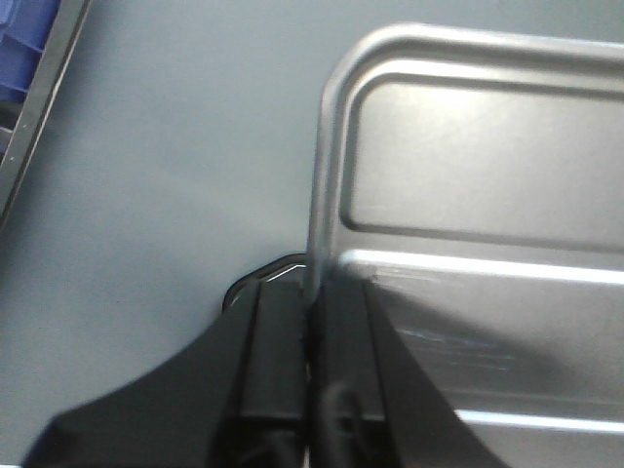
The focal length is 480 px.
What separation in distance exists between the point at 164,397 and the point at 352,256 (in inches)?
2.78

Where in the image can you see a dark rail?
[44,108]

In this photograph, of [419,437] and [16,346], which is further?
[16,346]

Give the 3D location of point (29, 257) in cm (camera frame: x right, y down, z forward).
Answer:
(-51.7, 8.6, 93.2)

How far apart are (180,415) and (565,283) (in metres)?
0.117

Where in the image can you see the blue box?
(21, 40)

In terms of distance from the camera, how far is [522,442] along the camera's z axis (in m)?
0.142

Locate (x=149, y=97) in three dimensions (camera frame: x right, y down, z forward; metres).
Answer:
(-0.289, -0.221, 0.932)

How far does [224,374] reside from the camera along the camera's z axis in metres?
0.073

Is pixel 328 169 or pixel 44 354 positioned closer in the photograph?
pixel 328 169

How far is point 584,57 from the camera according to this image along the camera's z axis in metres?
0.111

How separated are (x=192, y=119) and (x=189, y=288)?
1.056 ft

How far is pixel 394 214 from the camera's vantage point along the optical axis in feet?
0.407

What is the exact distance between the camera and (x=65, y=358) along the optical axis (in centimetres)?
92.4

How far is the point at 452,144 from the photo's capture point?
4.78 inches

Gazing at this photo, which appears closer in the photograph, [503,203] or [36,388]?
[503,203]

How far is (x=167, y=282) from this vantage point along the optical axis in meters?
0.922

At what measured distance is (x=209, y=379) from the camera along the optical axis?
71 mm

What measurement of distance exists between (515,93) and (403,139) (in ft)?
0.095
